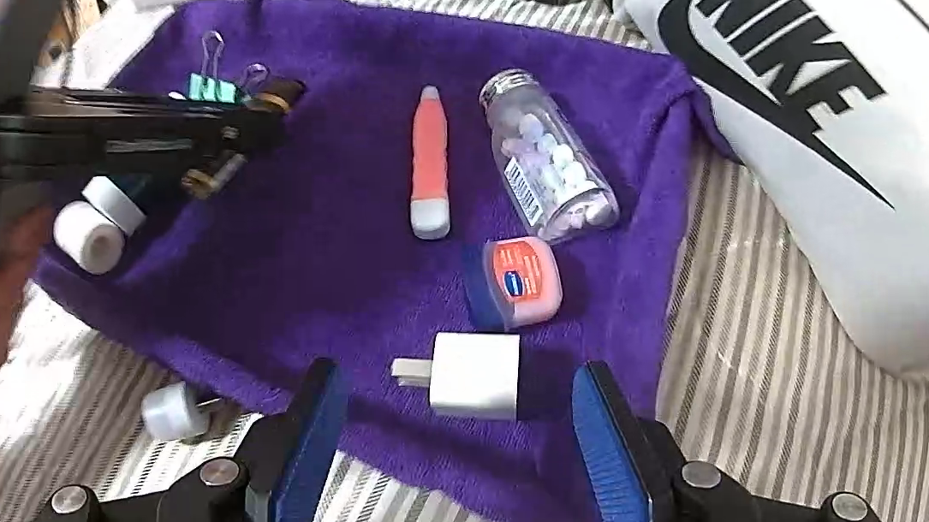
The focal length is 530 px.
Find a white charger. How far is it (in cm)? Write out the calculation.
Pixel: (471, 375)
Opposite edges: (452, 415), (457, 333)
Size in pixels = sqrt((457 - 452)^2 + (415 - 333)^2) = 82 px
Real size: about 2.7 cm
Distance from the camera = focal length * real size / size in pixels = 530 * 2.7 / 82 = 17.5 cm
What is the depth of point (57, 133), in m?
0.119
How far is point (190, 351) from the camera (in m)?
0.168
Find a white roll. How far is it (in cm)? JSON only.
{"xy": [86, 232], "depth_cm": 21.0}
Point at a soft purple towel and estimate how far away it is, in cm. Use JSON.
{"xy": [304, 259], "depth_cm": 22.3}
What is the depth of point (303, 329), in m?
0.206
